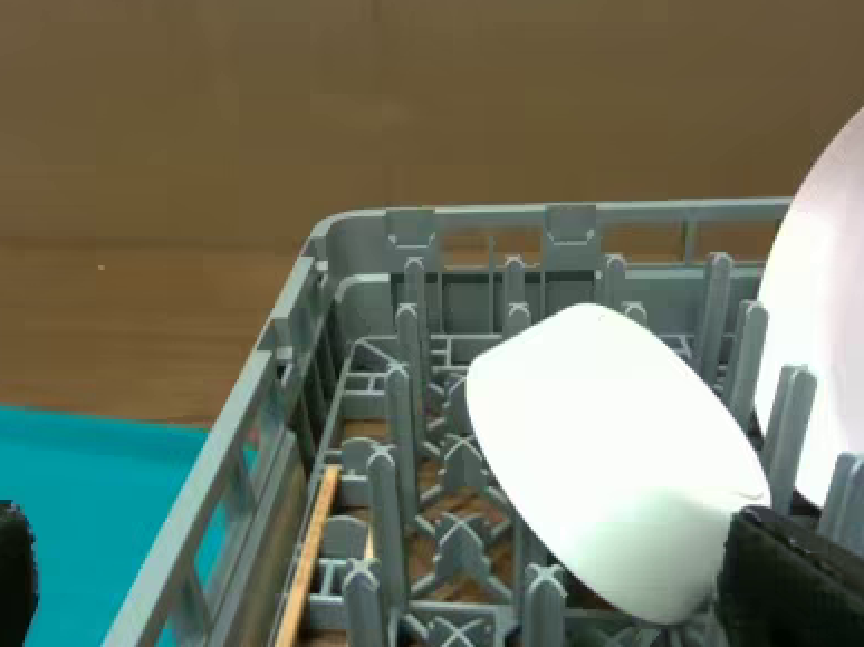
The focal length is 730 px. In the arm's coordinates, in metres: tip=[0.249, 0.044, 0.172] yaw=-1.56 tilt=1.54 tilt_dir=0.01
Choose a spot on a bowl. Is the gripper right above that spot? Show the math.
Bowl: at (617, 460)
Going straight down, the gripper lands: below the picture
Error right in the picture ≈ 0.068 m
Error up in the picture ≈ 0.105 m
Picture right, in the arm's axes = (cos(yaw), sin(yaw)) = (cos(-1.56), sin(-1.56)) = (0.011, -1.000)
Picture up, in the arm's axes = (-sin(yaw), cos(yaw)) = (1.000, 0.011)
Move = error right × picture right + error up × picture up = 0.068 × (0.011, -1.000) + 0.105 × (1.000, 0.011) = (0.106, -0.067) m
New position = tip + move = (0.249, 0.044) + (0.106, -0.067) = (0.355, -0.023) m
Length of the move = √(0.106² + (-0.067)²) = 0.125 m
Lined up (within 0.02 m)? 0.125 ≥ 0.02, so no
